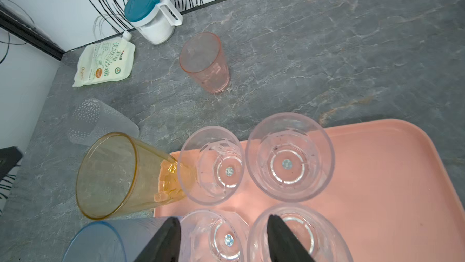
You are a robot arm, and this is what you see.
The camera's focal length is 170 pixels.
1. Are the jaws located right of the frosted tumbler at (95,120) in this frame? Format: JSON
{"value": true}
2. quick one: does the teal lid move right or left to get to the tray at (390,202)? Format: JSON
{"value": "right"}
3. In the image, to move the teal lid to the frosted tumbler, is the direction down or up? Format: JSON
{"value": "down"}
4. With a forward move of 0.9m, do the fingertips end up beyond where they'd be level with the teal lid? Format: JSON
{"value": true}
